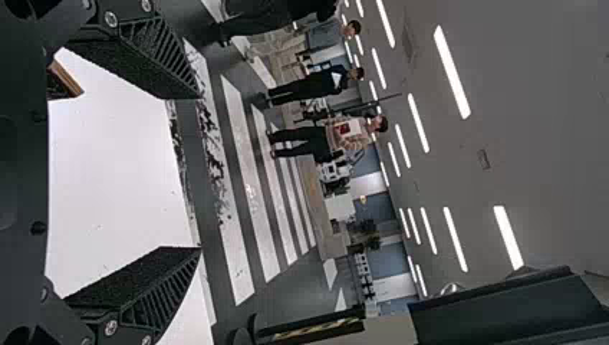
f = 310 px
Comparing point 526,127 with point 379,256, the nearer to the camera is point 526,127.
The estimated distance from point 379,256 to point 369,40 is 9.44 m.
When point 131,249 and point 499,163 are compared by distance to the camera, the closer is point 131,249.
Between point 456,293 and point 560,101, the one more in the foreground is point 456,293.
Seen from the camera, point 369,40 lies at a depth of 9.36 m.
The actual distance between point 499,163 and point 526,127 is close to 0.76 m.
